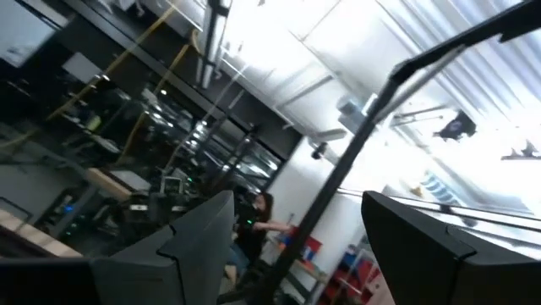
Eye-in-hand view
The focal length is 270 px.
Relative to the point at (38,123), the point at (149,89) is further back by 1.9 feet.
In terms of distance to the camera, between the point at (20,32) and the point at (468,83) the larger belongs to the point at (20,32).
As far as I can tell, the point at (201,152) is 12.8 feet from the camera.
